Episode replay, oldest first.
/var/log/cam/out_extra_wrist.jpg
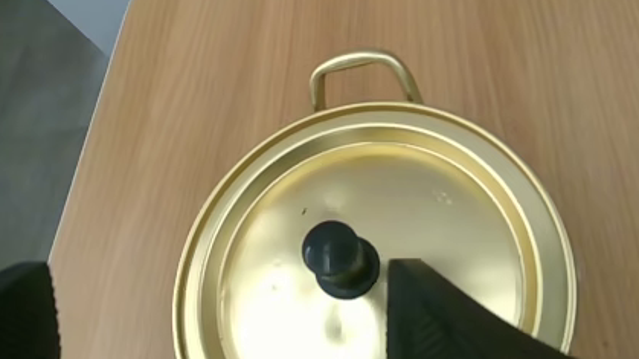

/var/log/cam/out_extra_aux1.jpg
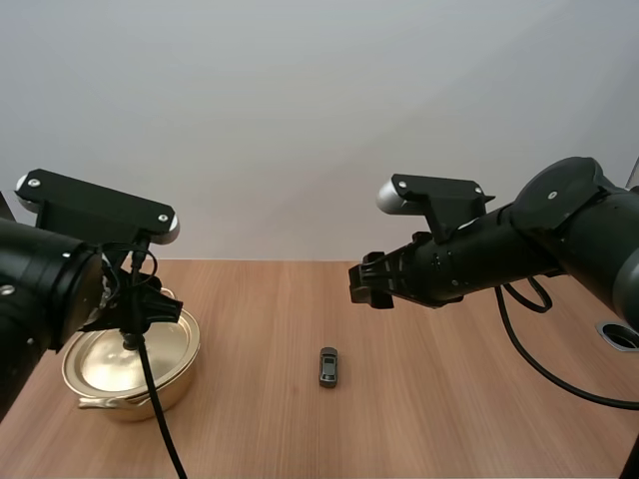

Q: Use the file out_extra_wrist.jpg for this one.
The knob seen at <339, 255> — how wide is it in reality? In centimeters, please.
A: 3.3 cm.
